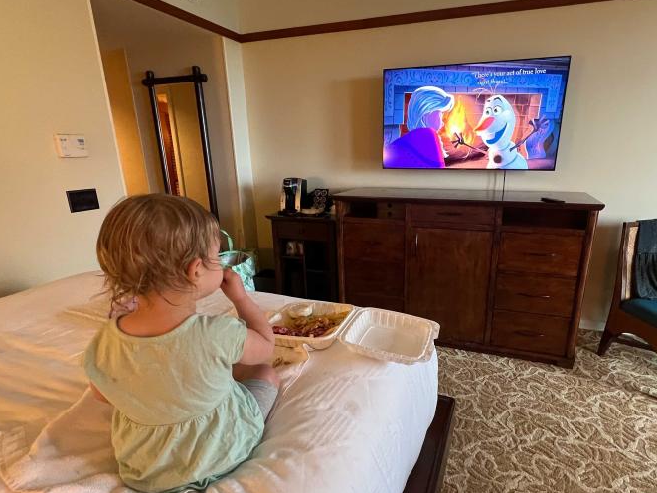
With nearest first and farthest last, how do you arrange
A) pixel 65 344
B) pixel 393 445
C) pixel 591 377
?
1. pixel 393 445
2. pixel 65 344
3. pixel 591 377

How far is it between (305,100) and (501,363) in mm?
2421

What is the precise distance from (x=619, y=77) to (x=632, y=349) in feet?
5.72

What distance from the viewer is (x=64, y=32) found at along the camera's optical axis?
85.1 inches

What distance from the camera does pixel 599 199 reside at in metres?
2.36

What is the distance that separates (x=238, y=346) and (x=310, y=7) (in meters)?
2.87

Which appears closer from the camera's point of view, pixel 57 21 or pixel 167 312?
pixel 167 312

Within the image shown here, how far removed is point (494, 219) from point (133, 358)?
198 cm

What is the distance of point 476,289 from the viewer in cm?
227

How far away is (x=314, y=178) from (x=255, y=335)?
2415 mm

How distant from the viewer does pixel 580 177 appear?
2.36 meters

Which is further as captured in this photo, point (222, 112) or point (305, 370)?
point (222, 112)

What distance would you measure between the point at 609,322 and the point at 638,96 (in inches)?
55.2

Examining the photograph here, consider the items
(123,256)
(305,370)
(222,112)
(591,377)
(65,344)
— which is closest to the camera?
(123,256)

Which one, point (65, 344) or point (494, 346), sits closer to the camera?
point (65, 344)

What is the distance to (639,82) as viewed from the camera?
215 cm

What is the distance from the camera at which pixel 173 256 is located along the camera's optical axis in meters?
0.76

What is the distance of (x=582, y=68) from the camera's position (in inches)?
88.7

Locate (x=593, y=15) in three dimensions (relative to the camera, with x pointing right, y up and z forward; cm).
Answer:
(162, 139, 219)

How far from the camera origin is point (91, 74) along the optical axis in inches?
89.5

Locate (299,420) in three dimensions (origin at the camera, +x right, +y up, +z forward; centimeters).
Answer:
(-6, -43, 90)

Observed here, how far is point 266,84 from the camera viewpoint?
320 cm

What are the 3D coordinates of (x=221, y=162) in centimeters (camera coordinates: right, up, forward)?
(-86, 68, 331)
